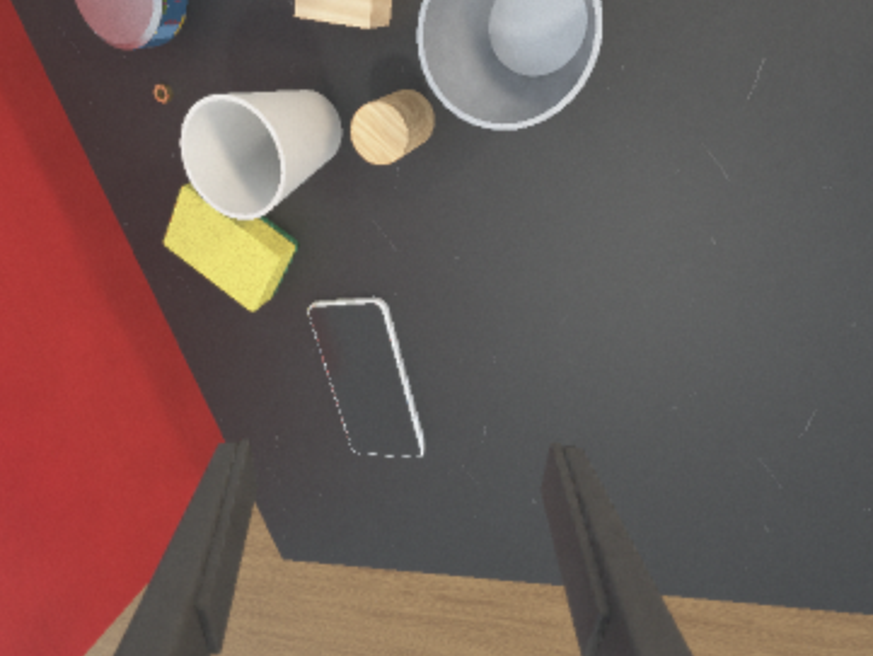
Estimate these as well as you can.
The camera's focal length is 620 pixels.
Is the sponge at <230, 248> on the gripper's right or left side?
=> left
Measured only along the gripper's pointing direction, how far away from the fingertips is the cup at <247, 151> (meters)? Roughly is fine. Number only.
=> 0.33
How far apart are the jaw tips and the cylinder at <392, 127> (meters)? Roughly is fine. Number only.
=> 0.28
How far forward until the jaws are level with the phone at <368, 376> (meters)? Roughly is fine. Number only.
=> 0.31
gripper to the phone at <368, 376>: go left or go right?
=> left
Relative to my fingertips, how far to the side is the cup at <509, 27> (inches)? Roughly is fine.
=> 3 to the right
